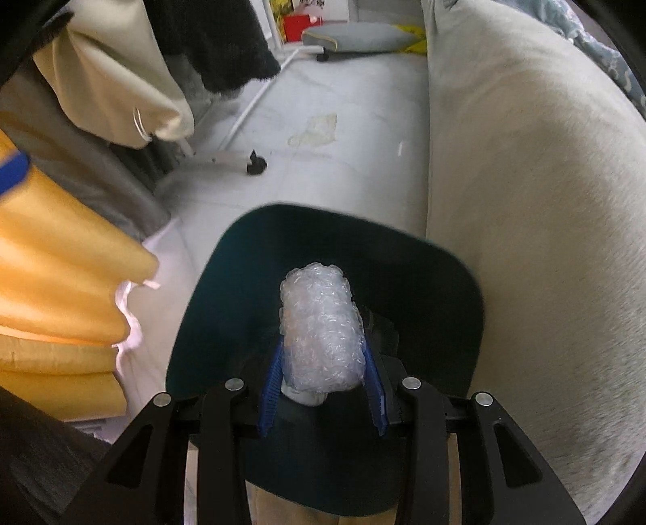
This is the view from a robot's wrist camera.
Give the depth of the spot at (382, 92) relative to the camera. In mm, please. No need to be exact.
635 millimeters

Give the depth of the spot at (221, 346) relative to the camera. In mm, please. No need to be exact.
237 millimeters

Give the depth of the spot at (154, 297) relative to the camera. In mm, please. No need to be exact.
513 millimeters

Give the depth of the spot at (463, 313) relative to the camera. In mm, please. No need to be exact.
162 millimeters

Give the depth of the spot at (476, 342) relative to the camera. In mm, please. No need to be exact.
140 millimeters

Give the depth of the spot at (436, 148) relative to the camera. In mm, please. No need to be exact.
376 millimeters

